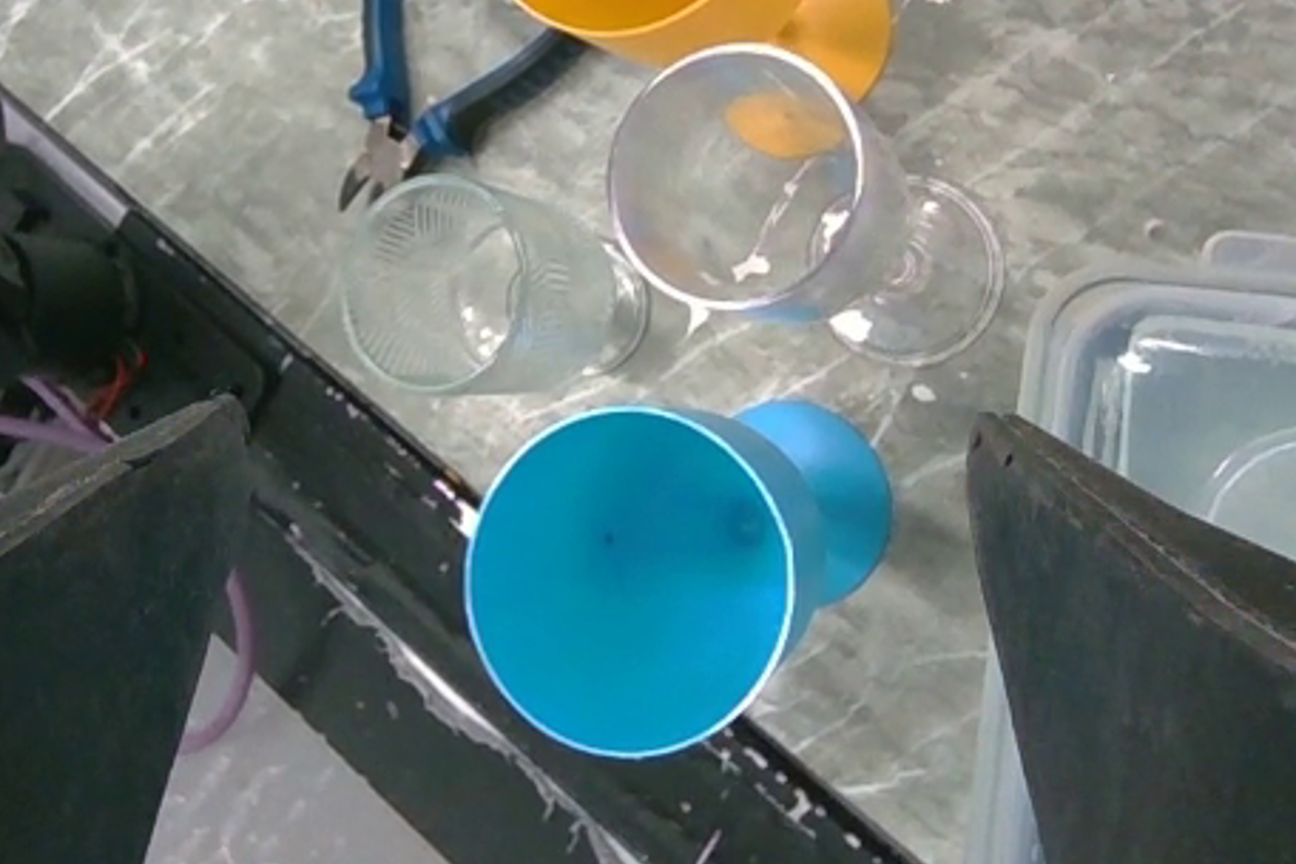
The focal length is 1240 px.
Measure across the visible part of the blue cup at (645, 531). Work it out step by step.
True size ≈ 9.0 cm
Opposite edges: (540, 433), (781, 658)
Size in the image = √((781 - 540)² + (658 - 433)²) = 330 px
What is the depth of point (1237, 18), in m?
0.41
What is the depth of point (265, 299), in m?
0.54
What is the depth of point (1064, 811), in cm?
11.4
